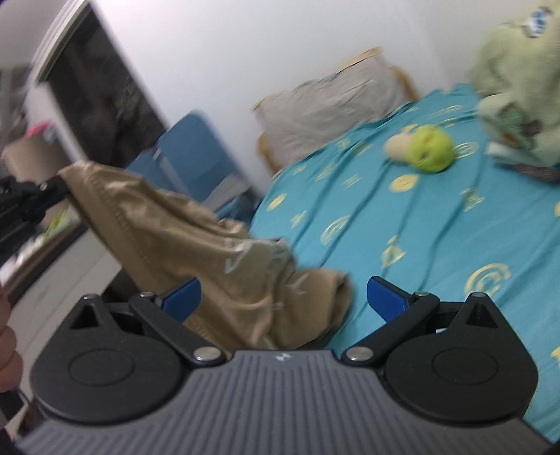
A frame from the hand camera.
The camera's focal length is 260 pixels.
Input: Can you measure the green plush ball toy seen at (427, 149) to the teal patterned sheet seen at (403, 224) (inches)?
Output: About 7.5 inches, straight-line.
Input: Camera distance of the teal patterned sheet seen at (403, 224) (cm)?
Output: Approximately 43.3 centimetres.
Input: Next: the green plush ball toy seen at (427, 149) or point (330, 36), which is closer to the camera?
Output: The green plush ball toy seen at (427, 149) is closer.
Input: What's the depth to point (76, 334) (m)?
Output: I'd estimate 0.050 metres.
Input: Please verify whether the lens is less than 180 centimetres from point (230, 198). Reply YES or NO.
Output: YES
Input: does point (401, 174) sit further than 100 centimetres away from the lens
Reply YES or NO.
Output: NO
